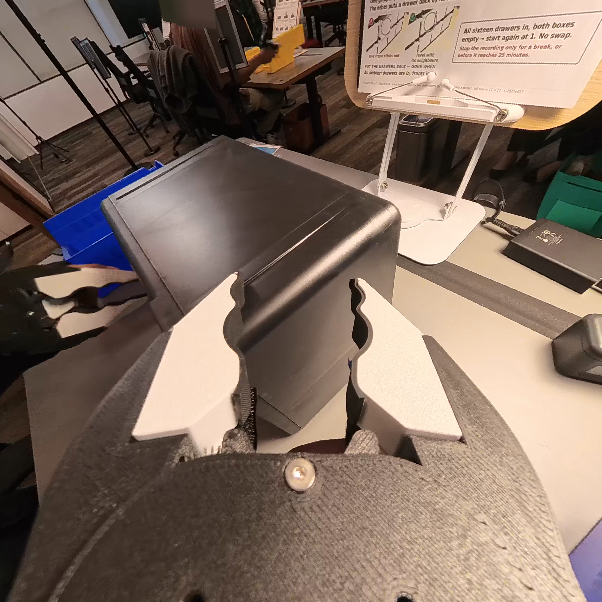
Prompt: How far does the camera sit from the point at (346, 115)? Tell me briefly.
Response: Looking through the camera, the point at (346, 115) is about 283.5 cm away.

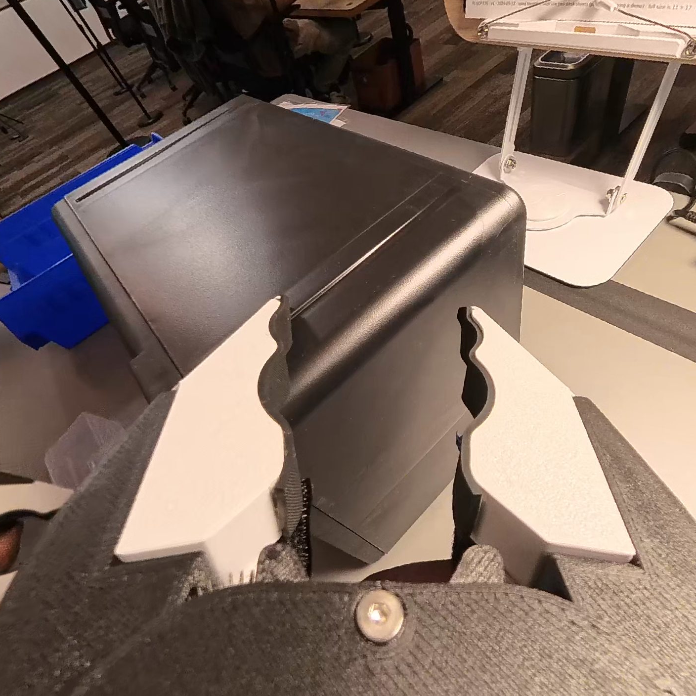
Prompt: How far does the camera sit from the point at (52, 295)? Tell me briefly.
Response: Looking through the camera, the point at (52, 295) is about 49.9 cm away.

